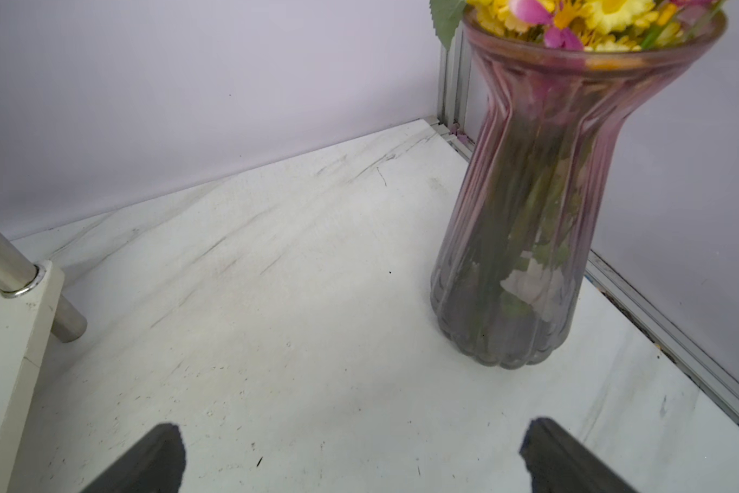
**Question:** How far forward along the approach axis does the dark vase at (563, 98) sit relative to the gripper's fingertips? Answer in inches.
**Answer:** 3.6 in

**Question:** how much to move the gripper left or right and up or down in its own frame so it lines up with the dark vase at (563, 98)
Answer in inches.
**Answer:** 3.4 in right; 2.6 in up

